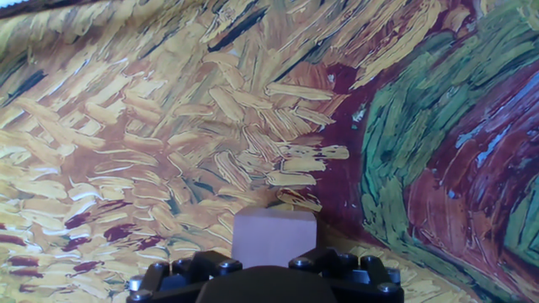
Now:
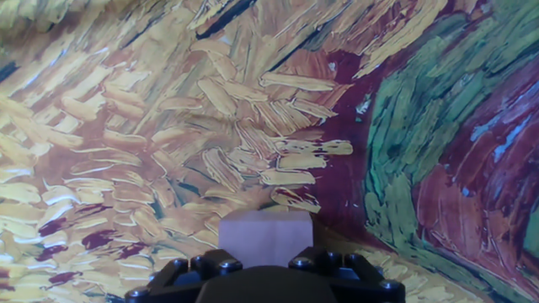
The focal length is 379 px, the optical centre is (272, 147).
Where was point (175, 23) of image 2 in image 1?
[189, 37]
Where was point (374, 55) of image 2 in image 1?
[369, 69]
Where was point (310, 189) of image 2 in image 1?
[312, 190]
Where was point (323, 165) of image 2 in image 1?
[323, 168]
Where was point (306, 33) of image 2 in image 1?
[308, 47]
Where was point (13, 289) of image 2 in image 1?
[41, 276]
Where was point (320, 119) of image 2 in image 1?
[320, 126]
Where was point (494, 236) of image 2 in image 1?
[478, 235]
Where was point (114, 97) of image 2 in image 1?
[134, 103]
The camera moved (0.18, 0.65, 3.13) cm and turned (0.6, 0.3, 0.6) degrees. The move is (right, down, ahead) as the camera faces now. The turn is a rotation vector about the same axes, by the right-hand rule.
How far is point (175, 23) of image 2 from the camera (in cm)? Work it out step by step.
In image 1: (189, 37)
Lens distortion: small
Corrected for the turn = (189, 37) rotated by (-0.6, -0.3, -0.6) degrees = (186, 42)
Disparity in y = 42 − 23 = 19 px
Pixels from centre = 42 − 147 = -105 px
Depth = (focal length × move down − pixels from centre × move ahead) / disparity = (379 × 0.65 − (-105) × 3.13) / 19 = (246.35 − (-328.65)) / 19 = 575 / 19 = 30.3 cm
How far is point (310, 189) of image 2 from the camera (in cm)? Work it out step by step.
In image 1: (312, 190)
Lens distortion: small
Corrected for the turn = (312, 190) rotated by (-0.6, -0.3, -0.6) degrees = (311, 194)
Disparity in y = 194 − 189 = 5 px, too small to triangulate
Depth ≈ 29.4 cm
